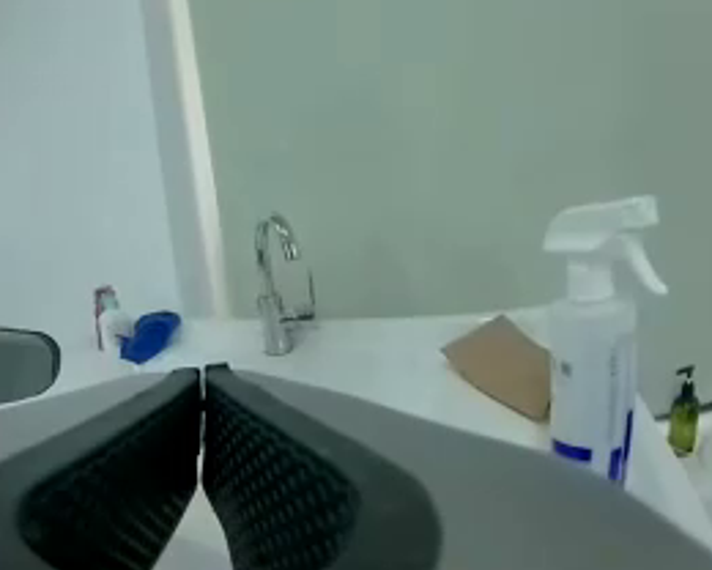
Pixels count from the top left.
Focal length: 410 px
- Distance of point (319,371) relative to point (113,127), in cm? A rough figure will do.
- 74 cm
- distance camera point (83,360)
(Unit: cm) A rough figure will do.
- 77 cm
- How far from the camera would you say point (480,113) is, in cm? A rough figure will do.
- 80 cm
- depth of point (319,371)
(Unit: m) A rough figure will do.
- 0.70 m
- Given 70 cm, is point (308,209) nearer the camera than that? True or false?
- false
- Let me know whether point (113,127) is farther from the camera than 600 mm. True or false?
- true
